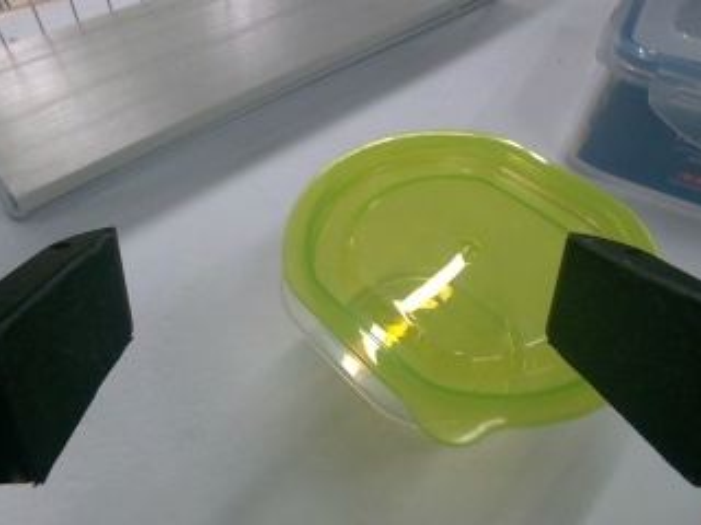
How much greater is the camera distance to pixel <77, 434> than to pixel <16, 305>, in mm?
Roughly 92 millimeters
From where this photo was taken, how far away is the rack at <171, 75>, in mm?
Roughly 276 millimeters
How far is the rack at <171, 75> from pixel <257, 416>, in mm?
Roughly 214 millimeters
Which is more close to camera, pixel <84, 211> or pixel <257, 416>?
Pixel <257, 416>
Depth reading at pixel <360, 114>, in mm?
Roughly 288 millimeters
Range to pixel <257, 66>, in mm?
Roughly 288 millimeters
